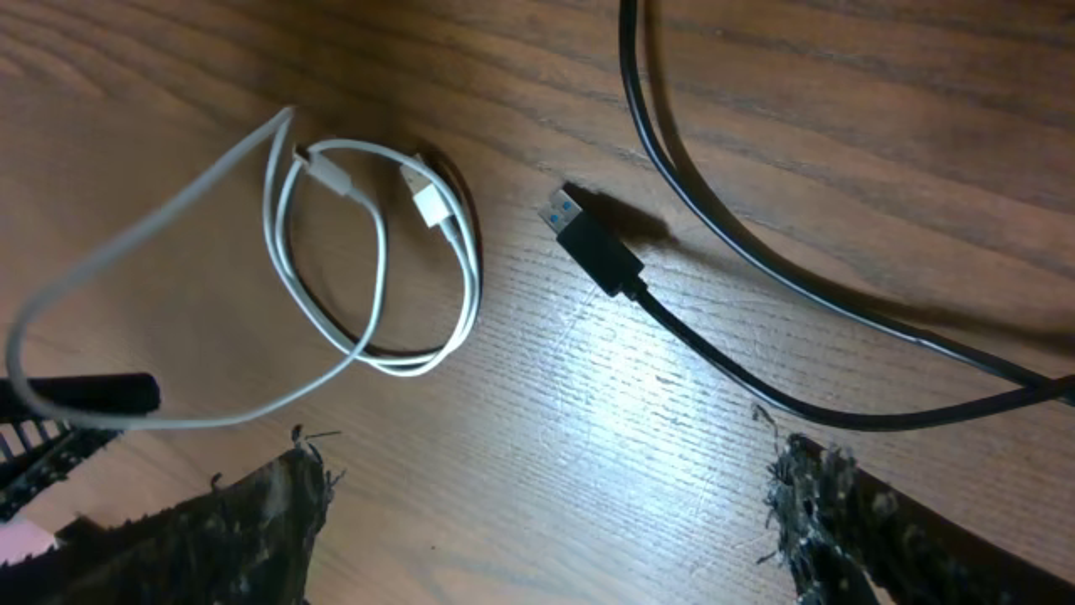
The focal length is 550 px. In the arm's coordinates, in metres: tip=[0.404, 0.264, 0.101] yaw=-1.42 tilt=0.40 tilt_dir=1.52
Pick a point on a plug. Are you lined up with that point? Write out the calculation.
Plug: pixel (592, 244)
Where the gripper would land: (644, 317)
Gap right in the picture ≈ -0.019 m
Gap up in the picture ≈ 0.021 m
Picture right, in the arm's axes = (cos(yaw), sin(yaw)) = (cos(-1.42), sin(-1.42)) = (0.150, -0.989)
Picture up, in the arm's axes = (-sin(yaw), cos(yaw)) = (0.989, 0.150)
Move = gap right × picture right + gap up × picture up = -0.019 × (0.150, -0.989) + 0.021 × (0.989, 0.150) = (0.018, 0.022) m
Target = tip + move = (0.404, 0.264) + (0.018, 0.022) = (0.422, 0.286) m
Distance to move = √(0.018² + 0.022²) = 0.028 m
Lined up (within 0.02 m)? 0.028 ≥ 0.02, so no
